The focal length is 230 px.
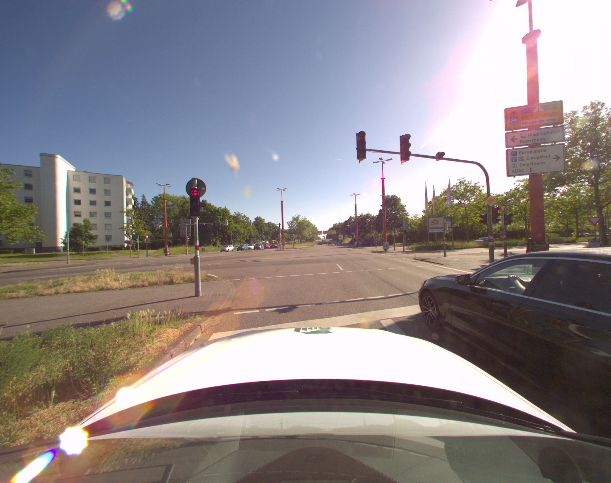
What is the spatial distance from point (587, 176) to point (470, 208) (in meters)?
12.6

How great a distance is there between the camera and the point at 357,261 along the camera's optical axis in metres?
17.2

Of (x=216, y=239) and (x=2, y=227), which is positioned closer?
(x=2, y=227)

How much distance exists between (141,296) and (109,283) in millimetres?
3223

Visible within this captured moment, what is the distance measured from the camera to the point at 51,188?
47795 mm

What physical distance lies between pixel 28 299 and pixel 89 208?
64.0 meters

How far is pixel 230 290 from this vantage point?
7589 millimetres

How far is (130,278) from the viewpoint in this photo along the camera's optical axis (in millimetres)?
9676

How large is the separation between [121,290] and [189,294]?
3.25 meters

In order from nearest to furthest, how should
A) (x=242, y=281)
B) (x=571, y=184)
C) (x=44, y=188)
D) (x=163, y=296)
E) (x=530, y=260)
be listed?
1. (x=530, y=260)
2. (x=163, y=296)
3. (x=242, y=281)
4. (x=571, y=184)
5. (x=44, y=188)

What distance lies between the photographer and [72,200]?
52427 millimetres

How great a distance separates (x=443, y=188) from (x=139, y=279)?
42.6m

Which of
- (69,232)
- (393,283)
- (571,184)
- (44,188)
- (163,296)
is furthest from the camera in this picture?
(69,232)

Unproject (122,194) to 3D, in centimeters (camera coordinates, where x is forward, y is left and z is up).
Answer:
(5712, 4679, 1115)

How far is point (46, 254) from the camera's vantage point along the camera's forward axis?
43.2 m

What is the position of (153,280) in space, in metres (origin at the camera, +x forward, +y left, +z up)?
(9.40, 6.42, -1.64)

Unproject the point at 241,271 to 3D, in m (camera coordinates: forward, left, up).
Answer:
(12.68, 3.80, -1.70)

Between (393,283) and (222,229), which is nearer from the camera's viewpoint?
(393,283)

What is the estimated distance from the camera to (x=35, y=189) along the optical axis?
4944cm

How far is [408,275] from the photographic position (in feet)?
33.5

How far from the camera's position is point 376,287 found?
302 inches

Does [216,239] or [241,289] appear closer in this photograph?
[241,289]

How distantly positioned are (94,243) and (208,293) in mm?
66933
